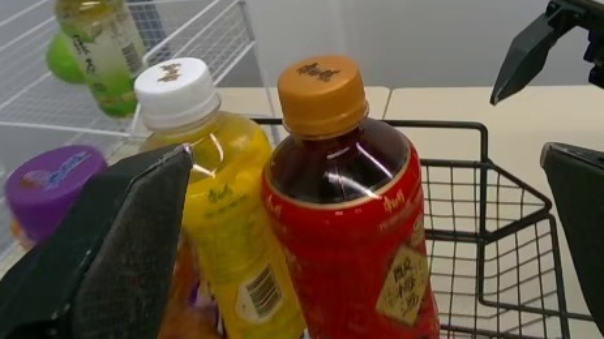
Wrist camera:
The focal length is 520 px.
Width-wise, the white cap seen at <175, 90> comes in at three centimetres.
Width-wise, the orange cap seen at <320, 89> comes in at three centimetres.
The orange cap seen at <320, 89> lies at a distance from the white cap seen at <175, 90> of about six centimetres.
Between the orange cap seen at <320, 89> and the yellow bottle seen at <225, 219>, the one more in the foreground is the orange cap.
